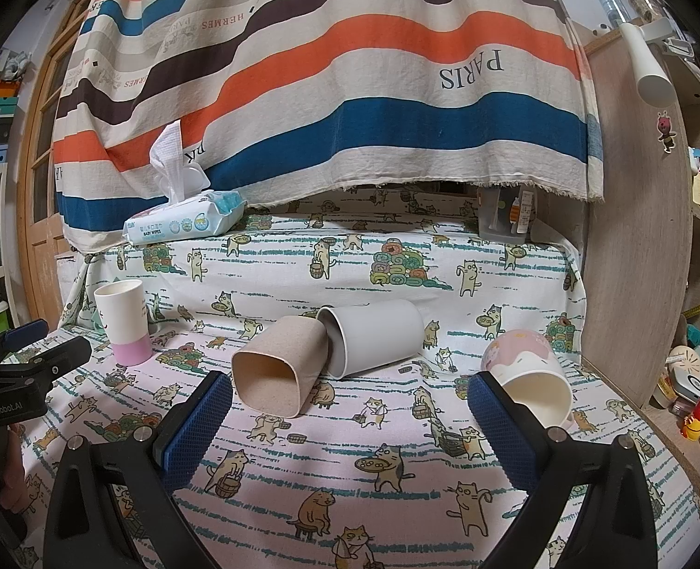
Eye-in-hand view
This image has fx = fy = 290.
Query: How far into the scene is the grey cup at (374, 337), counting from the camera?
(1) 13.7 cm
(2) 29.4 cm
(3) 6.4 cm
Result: (2)
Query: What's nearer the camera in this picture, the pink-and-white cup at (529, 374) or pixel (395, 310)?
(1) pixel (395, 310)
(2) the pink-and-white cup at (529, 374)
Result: (2)
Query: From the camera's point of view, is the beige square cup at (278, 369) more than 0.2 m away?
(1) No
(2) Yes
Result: (2)
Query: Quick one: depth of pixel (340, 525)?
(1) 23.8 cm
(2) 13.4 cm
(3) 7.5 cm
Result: (2)
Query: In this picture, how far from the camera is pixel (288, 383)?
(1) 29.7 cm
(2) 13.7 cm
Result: (1)
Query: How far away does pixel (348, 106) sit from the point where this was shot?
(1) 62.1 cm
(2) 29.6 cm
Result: (2)
